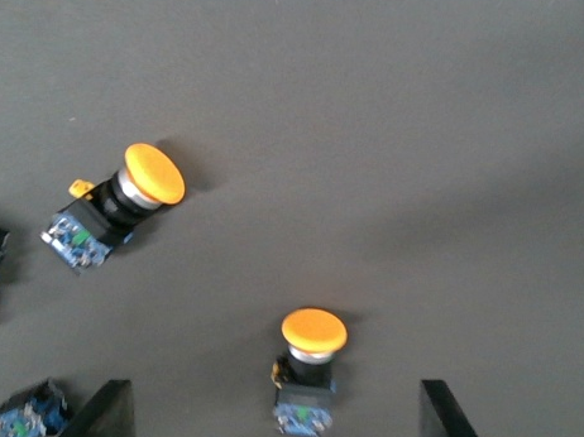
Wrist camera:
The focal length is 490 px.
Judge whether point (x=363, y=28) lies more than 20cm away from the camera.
Yes
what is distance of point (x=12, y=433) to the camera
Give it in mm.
That's 321mm.
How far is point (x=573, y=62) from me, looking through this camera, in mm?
It's roughly 261mm from the lens.
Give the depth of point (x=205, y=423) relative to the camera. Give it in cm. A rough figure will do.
Approximately 35cm.
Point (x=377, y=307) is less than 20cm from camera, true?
No
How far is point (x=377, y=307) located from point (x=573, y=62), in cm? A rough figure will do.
Looks like 18cm.
